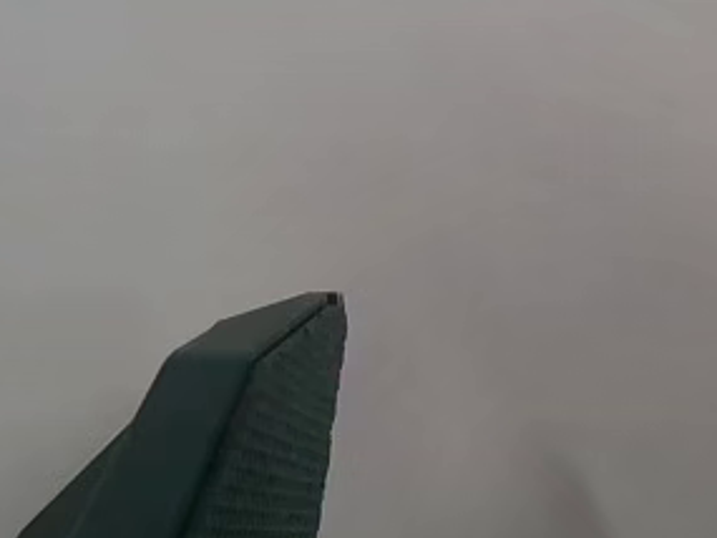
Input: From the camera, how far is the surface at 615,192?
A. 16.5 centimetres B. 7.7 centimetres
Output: A. 16.5 centimetres
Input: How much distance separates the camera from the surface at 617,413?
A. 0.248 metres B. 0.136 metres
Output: B. 0.136 metres
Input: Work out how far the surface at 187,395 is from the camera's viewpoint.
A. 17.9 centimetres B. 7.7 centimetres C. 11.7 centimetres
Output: B. 7.7 centimetres
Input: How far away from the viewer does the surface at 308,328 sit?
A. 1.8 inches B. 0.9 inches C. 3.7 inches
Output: C. 3.7 inches
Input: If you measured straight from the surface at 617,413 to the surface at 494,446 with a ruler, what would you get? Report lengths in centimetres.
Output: 1.9 centimetres
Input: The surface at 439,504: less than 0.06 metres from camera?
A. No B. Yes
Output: A. No
